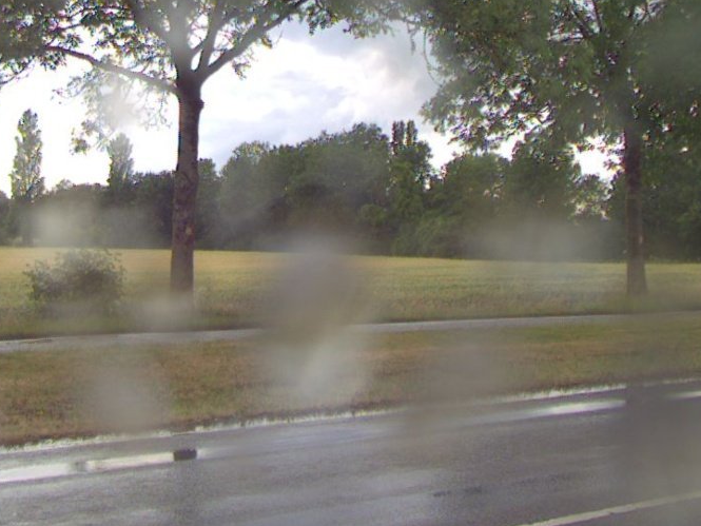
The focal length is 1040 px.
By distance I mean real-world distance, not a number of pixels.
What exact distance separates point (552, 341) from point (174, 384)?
6645 millimetres

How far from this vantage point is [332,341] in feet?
47.1

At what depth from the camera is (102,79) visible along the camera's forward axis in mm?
20999

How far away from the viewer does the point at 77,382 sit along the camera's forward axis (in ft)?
34.4

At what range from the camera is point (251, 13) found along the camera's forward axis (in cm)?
1521

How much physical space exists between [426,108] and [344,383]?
18448 millimetres

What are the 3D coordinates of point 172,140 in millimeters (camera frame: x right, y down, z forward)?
(-3445, -2252, 19674)

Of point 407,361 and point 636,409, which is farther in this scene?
point 407,361

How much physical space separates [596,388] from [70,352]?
5.98m

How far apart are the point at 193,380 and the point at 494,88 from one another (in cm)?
1873

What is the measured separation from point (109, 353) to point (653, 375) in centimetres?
614

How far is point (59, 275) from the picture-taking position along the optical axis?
18582 millimetres

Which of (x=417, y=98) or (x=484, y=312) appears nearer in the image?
(x=484, y=312)

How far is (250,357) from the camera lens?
12474 millimetres

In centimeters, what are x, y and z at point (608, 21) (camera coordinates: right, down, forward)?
(526, -487, 2281)

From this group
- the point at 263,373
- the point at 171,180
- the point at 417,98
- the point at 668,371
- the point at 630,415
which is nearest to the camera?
the point at 630,415

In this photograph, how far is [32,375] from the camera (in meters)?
10.7

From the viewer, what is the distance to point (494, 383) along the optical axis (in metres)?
10.8

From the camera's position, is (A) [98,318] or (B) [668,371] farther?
(A) [98,318]

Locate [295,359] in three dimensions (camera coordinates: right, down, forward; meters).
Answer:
(-0.68, 1.11, 12.49)

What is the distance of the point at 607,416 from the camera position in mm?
8966

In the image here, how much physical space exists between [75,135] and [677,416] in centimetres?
1623

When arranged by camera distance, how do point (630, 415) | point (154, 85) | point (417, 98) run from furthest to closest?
1. point (417, 98)
2. point (154, 85)
3. point (630, 415)
